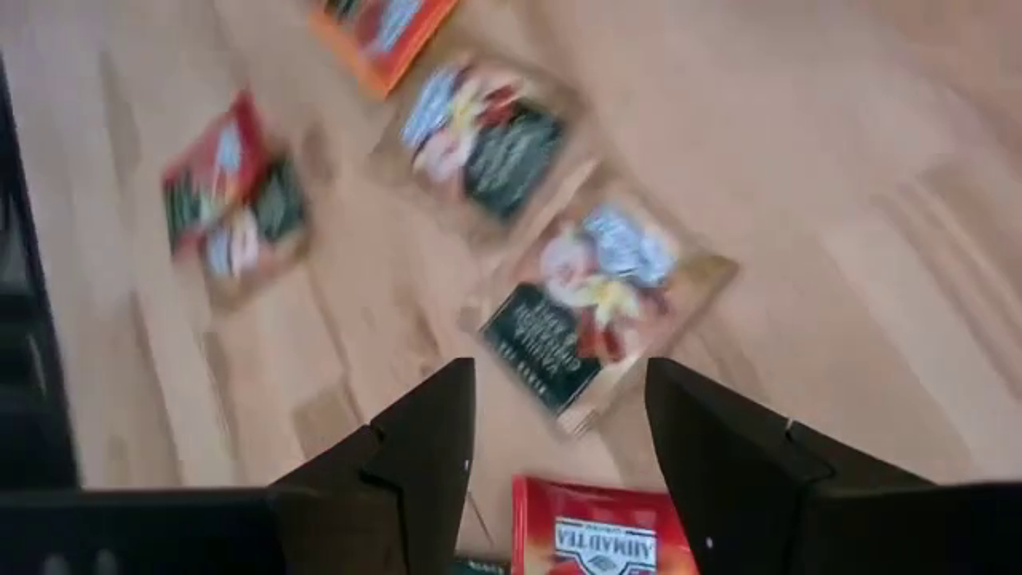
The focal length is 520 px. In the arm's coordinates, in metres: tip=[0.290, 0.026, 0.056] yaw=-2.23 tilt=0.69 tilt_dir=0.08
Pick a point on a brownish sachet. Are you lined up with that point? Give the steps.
Brownish sachet: at (599, 312)
Spot straight below the gripper: (653, 371)
Error right in the image ≈ -0.018 m
Error up in the image ≈ 0.019 m
Image right, in the arm's axes = (cos(yaw), sin(yaw)) = (cos(-2.23), sin(-2.23)) = (-0.612, -0.790)
Image up, in the arm's axes = (-sin(yaw), cos(yaw)) = (0.790, -0.612)
Move = error right × image right + error up × image up = -0.018 × (-0.612, -0.790) + 0.019 × (0.790, -0.612) = (0.026, 0.003) m
Goal = tip + move = (0.290, 0.026) + (0.026, 0.003) = (0.316, 0.029) m
Distance to move = √(0.026² + 0.003²) = 0.026 m
Lined up (within 0.02 m)? 0.026 ≥ 0.02, so no
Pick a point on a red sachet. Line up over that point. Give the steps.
Red sachet: at (594, 540)
Spot straight below the gripper: (653, 371)
Error right in the image ≈ -0.020 m
Error up in the image ≈ -0.053 m
Image right, in the arm's axes = (cos(yaw), sin(yaw)) = (cos(-2.23), sin(-2.23)) = (-0.612, -0.790)
Image up, in the arm's axes = (-sin(yaw), cos(yaw)) = (0.790, -0.612)
Move = error right × image right + error up × image up = -0.020 × (-0.612, -0.790) + (-0.053) × (0.790, -0.612) = (-0.030, 0.048) m
Goal = tip + move = (0.290, 0.026) + (-0.030, 0.048) = (0.260, 0.074) m
Distance to move = √((-0.030)² + 0.048²) = 0.057 m
Lined up before the move (within 0.02 m)? 0.057 ≥ 0.02, so no
